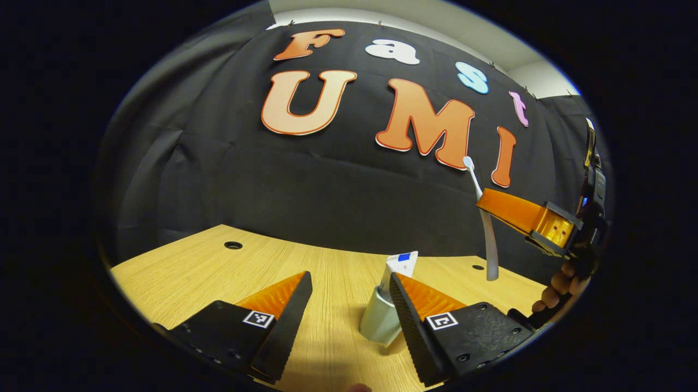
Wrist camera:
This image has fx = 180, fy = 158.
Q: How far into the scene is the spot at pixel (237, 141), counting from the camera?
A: 52.6 cm
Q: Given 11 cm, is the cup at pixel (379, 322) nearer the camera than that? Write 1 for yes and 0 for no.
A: 0
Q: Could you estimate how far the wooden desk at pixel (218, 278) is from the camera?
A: 25.1 cm
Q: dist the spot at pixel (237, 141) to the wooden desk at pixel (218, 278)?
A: 53.9 cm
